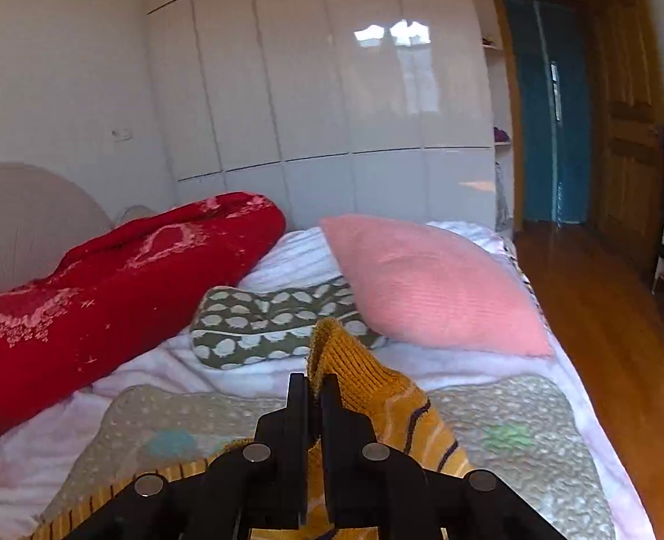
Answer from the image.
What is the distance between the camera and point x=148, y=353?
That's 0.710 m.
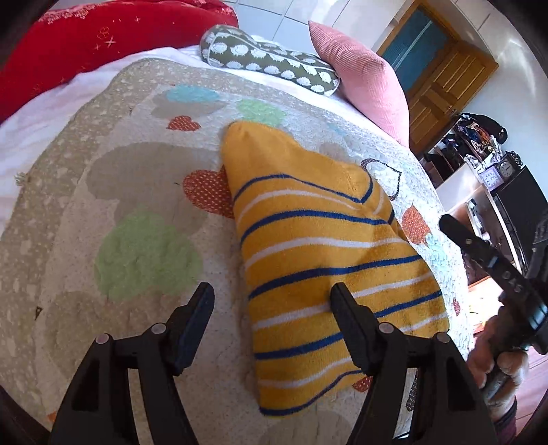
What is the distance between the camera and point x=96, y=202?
That's 0.147 m.
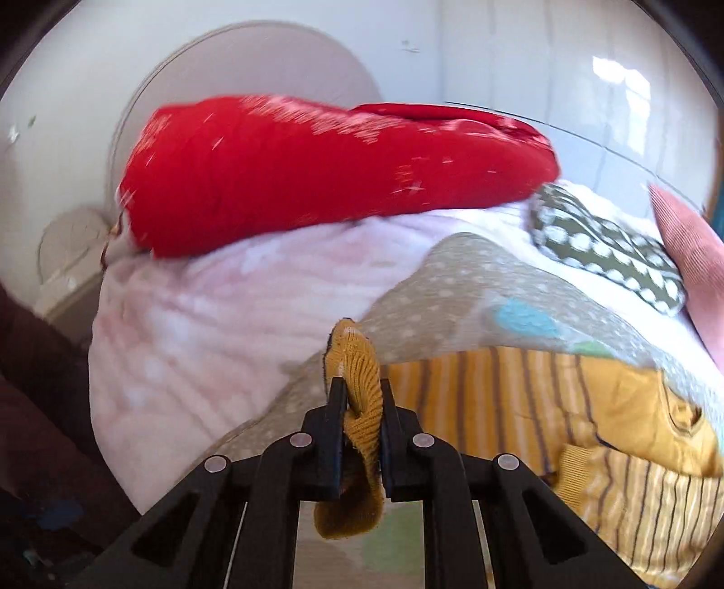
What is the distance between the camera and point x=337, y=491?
That's 0.063 m.
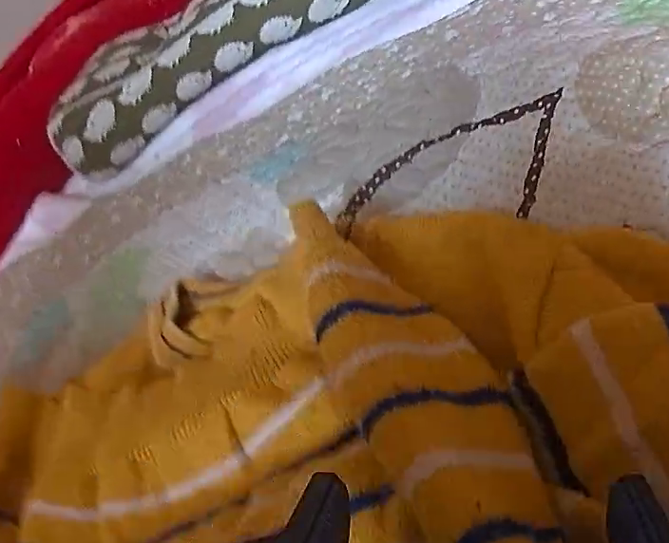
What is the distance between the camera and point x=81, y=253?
That's 0.487 m.
